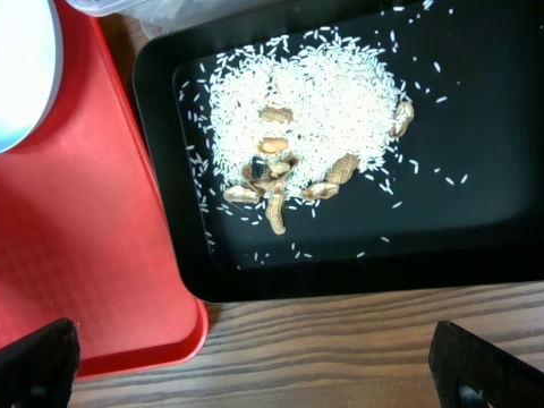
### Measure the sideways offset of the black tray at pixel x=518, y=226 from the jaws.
right by 0.177 m

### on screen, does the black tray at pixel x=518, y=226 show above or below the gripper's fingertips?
above

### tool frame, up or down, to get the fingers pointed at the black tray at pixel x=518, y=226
down

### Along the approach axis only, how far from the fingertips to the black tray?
0.146 m

